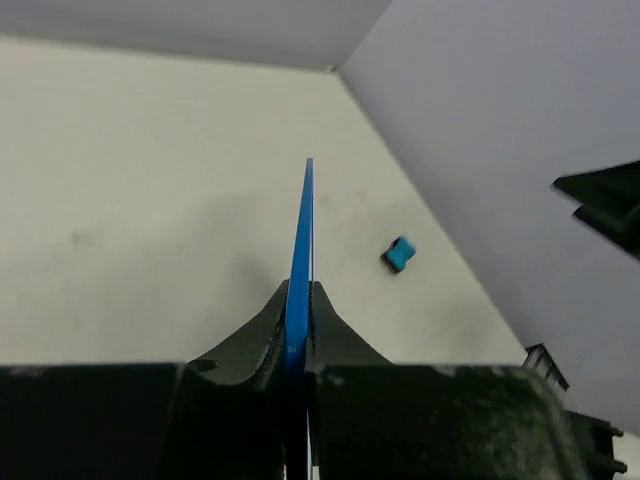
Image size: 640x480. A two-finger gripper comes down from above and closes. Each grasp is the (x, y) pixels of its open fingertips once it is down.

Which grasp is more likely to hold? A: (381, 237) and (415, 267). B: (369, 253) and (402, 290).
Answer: A

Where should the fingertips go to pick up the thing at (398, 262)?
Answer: [[385, 243], [408, 266]]

